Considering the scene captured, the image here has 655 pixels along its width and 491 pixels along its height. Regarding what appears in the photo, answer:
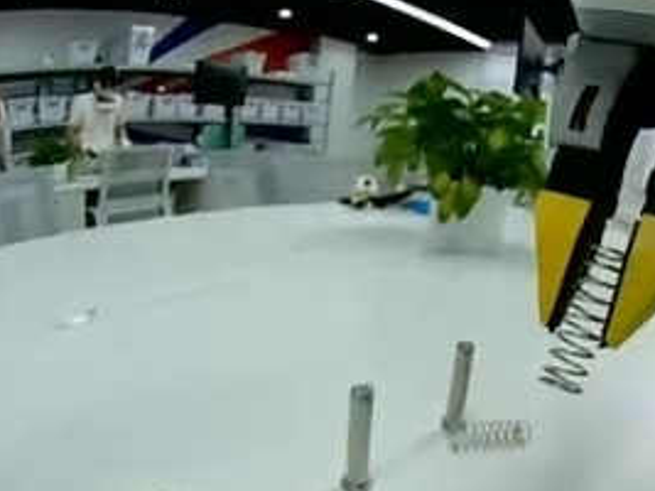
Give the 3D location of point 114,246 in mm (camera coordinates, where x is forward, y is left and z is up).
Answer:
(893, 388, 17)

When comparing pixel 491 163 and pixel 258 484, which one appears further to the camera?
pixel 491 163

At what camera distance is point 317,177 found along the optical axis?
1.956m

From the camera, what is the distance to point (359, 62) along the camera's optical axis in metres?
7.196

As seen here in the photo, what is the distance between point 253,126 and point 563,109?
623.0 cm

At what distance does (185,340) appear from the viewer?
458 millimetres

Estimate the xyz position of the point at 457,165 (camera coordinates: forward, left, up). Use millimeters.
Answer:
(856, -212, 140)

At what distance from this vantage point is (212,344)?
0.447 metres

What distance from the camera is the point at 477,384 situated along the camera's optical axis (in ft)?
1.249

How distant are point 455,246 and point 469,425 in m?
0.629

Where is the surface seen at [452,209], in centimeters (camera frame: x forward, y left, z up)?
(87.0, -21.0, 6.4)

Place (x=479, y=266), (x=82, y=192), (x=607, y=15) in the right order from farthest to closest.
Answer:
(x=82, y=192)
(x=479, y=266)
(x=607, y=15)

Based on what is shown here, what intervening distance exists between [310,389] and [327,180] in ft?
5.293

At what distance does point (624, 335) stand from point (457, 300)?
47.5 cm

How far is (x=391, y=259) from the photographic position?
83.6 centimetres

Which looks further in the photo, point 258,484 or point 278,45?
point 278,45

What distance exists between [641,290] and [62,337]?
0.485m

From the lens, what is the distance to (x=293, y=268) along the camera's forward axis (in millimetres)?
743

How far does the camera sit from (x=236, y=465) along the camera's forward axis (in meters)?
0.269

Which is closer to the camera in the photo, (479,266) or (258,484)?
(258,484)

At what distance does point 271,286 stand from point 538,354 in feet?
1.102

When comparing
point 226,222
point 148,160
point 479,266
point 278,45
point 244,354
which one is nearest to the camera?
point 244,354

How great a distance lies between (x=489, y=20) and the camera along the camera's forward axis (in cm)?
553.5
